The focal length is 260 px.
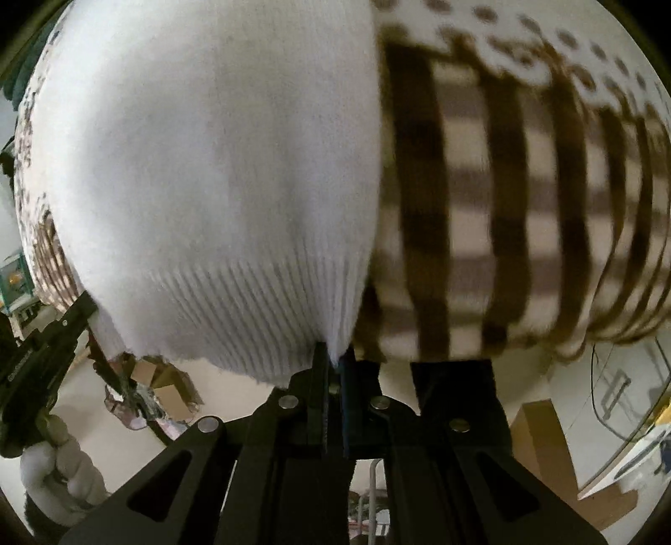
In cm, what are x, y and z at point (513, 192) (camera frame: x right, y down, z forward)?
(6.7, -3.5, 7.6)

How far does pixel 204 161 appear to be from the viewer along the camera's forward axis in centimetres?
8.4

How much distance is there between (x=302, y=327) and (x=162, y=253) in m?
0.075

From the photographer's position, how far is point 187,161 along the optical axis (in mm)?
84

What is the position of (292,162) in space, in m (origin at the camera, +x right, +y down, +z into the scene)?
(-0.015, -0.043, 0.083)

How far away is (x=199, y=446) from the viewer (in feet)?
0.187

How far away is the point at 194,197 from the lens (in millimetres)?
91

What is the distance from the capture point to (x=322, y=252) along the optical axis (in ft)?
0.315

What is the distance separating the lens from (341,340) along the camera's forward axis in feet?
0.356

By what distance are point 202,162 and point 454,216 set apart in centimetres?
9.8

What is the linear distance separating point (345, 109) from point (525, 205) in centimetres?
7.5

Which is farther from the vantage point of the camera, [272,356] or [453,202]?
[272,356]

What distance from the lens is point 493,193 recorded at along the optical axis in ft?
0.258

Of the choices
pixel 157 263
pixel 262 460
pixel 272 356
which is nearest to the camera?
pixel 262 460

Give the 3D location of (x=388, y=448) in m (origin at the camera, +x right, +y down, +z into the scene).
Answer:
(0.015, 0.047, 0.063)

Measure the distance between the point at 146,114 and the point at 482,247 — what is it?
153 millimetres

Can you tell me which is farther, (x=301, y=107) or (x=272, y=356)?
(x=272, y=356)

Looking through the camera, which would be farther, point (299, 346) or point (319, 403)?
point (299, 346)

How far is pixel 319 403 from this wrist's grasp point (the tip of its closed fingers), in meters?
0.048

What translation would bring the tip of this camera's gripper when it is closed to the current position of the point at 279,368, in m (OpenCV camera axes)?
(-0.030, 0.007, 0.000)

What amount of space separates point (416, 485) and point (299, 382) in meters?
0.058

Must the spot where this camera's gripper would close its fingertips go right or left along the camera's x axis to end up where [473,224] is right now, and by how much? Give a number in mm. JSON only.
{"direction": "right", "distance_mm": 51}

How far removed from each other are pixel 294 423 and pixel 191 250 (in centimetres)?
8.1

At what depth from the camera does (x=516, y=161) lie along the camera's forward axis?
0.230ft

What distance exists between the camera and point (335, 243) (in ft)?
0.306

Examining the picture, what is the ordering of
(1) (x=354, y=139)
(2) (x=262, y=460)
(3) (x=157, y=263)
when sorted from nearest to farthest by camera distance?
(2) (x=262, y=460) < (1) (x=354, y=139) < (3) (x=157, y=263)
